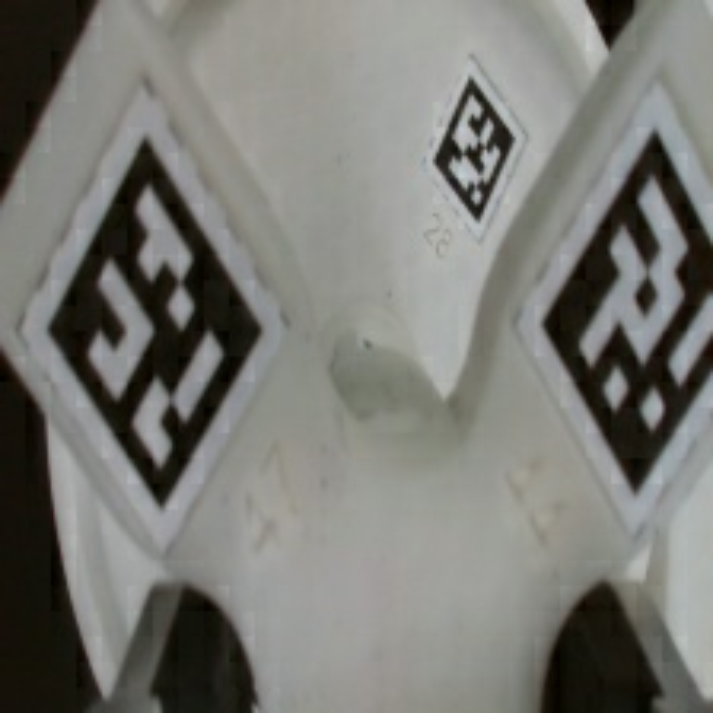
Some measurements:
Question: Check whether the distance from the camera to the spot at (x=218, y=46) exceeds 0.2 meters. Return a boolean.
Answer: false

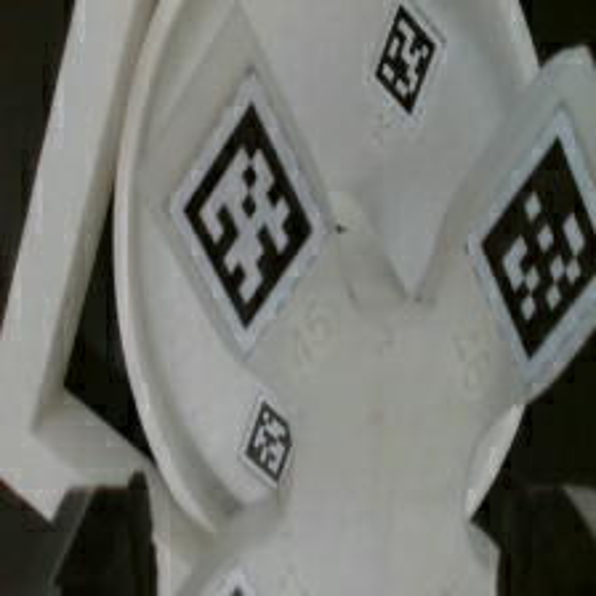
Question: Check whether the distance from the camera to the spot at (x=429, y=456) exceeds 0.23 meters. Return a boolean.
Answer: false

